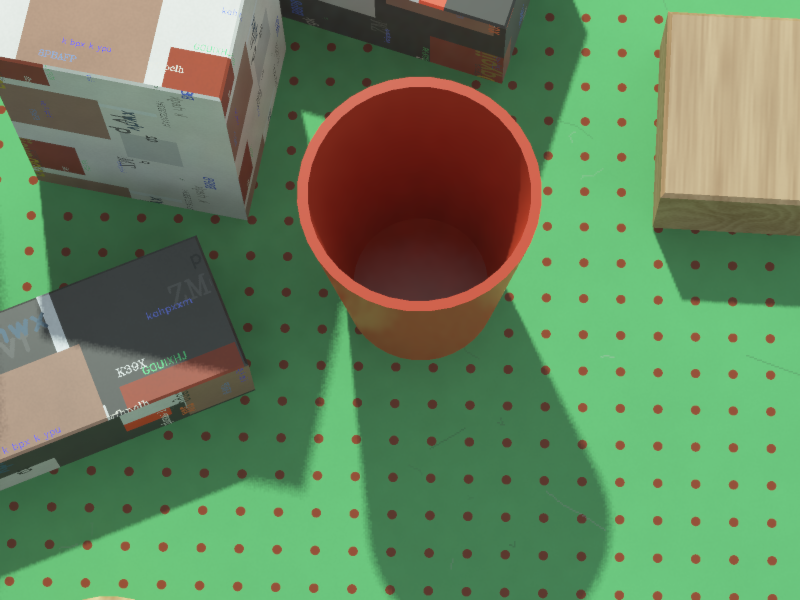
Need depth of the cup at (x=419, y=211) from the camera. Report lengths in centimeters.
~90.4 centimeters
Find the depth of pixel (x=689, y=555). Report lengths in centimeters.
~88.6 centimeters
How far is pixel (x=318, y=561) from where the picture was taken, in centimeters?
~88.6 centimeters
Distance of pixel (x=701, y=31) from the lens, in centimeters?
~89.1 centimeters
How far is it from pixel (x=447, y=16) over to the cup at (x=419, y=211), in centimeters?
~6.5 centimeters
